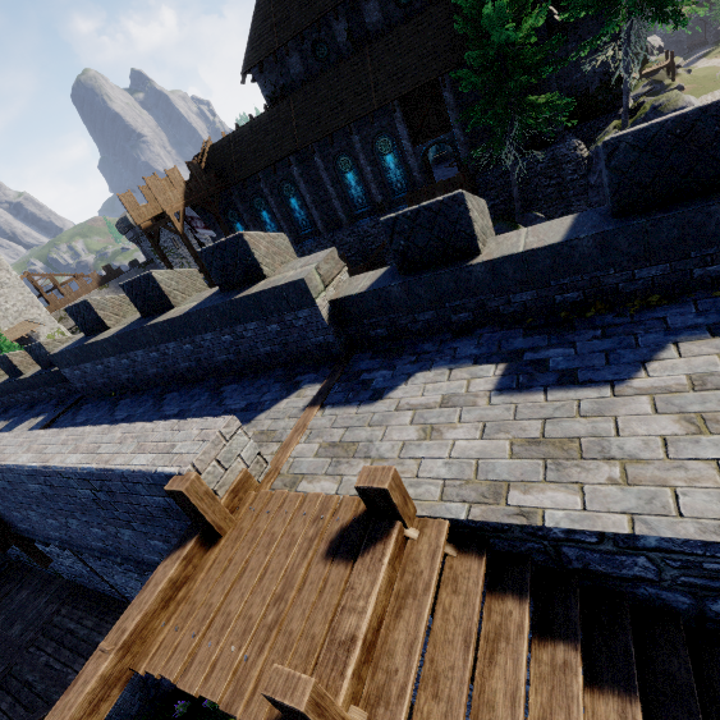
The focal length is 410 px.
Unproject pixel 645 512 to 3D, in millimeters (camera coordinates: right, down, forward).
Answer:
(2197, 1172, 3299)

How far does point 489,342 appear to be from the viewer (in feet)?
20.0

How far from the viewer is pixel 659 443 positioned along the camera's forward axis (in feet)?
12.2

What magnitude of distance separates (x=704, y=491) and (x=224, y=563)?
14.3ft

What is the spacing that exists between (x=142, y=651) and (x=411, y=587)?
263 cm

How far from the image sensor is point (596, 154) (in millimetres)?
20498

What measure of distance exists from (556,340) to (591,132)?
24.7 m

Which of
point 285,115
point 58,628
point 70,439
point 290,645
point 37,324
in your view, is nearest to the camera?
point 290,645

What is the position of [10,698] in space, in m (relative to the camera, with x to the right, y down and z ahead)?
(-10.30, 9.96, 11.76)

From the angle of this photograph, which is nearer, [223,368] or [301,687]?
[301,687]

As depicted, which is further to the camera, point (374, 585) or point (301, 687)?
point (374, 585)

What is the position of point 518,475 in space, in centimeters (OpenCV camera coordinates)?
(150, 109, 401)

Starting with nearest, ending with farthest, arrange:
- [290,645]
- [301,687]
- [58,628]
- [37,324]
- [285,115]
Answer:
[301,687] < [290,645] < [58,628] < [285,115] < [37,324]

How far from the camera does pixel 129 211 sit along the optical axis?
26777 millimetres

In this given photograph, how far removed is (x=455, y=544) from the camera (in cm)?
389

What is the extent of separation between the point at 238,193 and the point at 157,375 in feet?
82.7

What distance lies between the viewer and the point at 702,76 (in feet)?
172

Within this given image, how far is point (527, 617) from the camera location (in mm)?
3379

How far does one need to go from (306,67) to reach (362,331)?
91.0 ft

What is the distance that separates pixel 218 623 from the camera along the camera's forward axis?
12.3 feet

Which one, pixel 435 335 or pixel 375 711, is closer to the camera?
pixel 375 711

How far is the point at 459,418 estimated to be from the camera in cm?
497

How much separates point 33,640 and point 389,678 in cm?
1667
